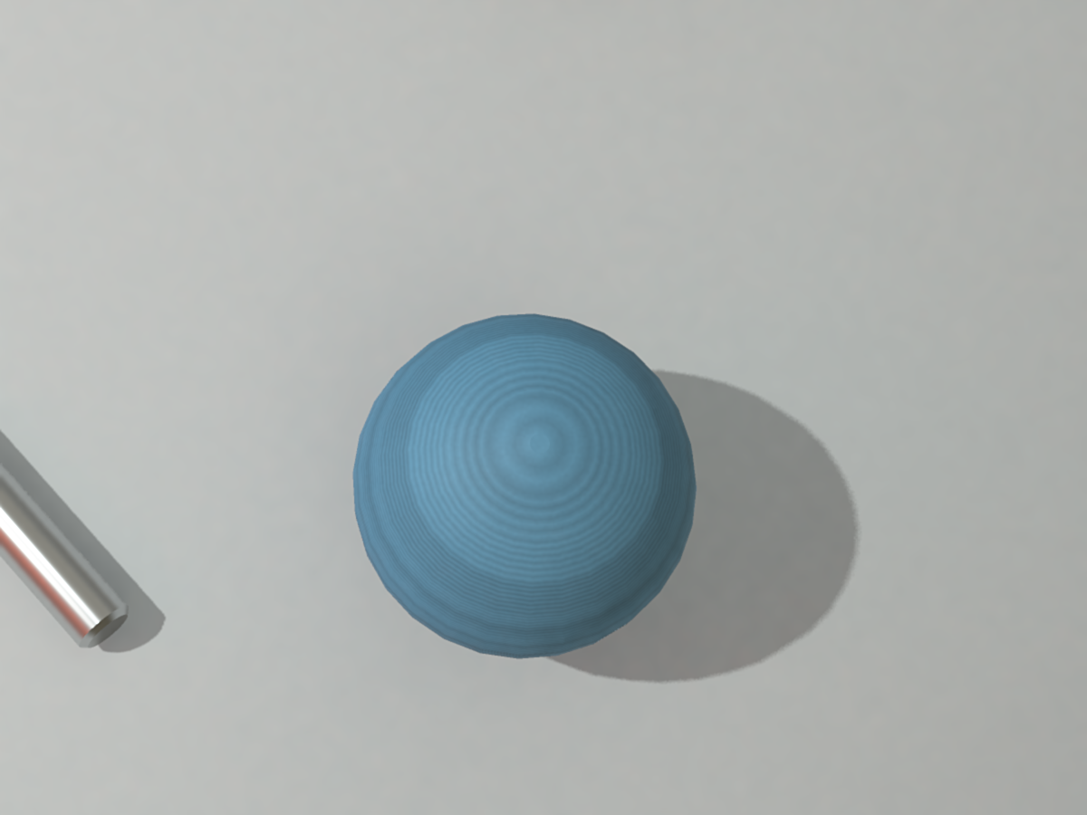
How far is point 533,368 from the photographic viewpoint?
21.7 centimetres

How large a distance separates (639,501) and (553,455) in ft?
0.051

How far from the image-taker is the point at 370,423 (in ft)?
0.749

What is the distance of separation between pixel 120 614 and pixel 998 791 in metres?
0.160

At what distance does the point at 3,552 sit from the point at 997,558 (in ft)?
0.594

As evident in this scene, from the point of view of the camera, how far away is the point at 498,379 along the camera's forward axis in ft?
0.709

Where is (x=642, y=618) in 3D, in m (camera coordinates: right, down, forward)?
(0.018, 0.039, 0.263)

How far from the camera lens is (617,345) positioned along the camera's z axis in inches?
9.13

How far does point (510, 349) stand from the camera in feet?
0.723

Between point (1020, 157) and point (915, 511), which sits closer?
point (915, 511)

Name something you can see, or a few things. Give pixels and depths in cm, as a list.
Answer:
- ball [524,485]: 21.0 cm

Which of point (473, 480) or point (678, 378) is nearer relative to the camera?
point (473, 480)

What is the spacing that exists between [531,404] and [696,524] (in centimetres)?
6.7

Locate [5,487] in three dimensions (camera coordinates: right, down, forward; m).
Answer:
(-0.094, 0.014, 0.250)

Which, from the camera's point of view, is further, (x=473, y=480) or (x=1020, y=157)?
(x=1020, y=157)

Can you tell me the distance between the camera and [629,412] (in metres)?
0.219

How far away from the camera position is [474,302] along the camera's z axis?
0.276 metres

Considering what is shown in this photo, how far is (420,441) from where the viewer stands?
0.709 feet
